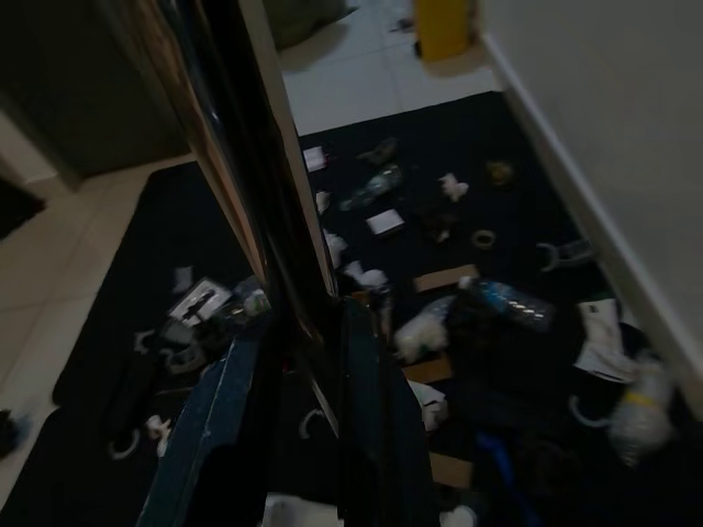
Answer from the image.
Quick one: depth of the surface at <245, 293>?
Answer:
41.0 inches
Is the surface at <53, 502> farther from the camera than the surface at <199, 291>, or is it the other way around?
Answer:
the surface at <199, 291>
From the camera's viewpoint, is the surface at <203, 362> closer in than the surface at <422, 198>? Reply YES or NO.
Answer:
YES
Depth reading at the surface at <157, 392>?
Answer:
36.5 inches
